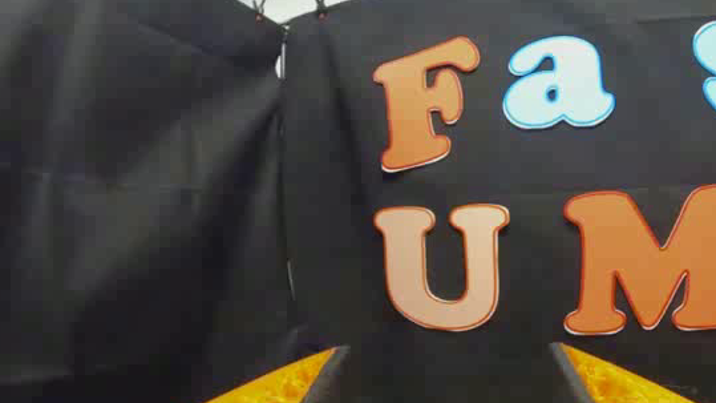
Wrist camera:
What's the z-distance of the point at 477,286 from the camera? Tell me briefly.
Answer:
Estimated at 85.1 cm.
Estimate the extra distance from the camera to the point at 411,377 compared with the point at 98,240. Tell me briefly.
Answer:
21.9 cm behind.
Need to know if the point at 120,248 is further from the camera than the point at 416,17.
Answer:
no
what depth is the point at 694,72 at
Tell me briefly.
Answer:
It's roughly 60.4 cm from the lens.
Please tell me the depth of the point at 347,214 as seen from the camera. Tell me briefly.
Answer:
Maybe 109.0 cm.
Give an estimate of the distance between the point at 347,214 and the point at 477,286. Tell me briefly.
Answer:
Around 40.0 cm.
